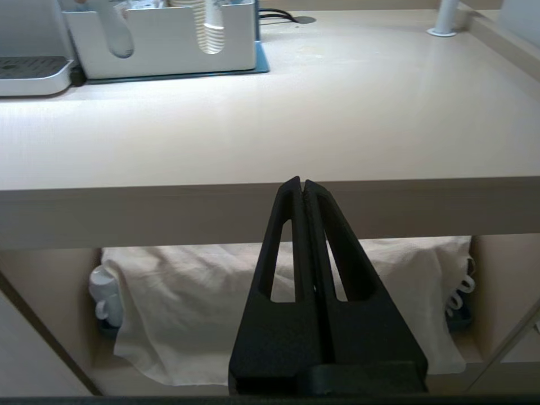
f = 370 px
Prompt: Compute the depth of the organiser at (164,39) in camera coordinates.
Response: 56.8 cm.

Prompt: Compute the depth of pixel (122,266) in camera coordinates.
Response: 70.6 cm.

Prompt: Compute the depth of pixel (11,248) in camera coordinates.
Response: 46.1 cm.

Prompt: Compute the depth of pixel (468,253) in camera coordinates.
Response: 73.2 cm.

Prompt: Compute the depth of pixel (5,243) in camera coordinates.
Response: 45.3 cm.

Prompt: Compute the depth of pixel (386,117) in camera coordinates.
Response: 49.8 cm.

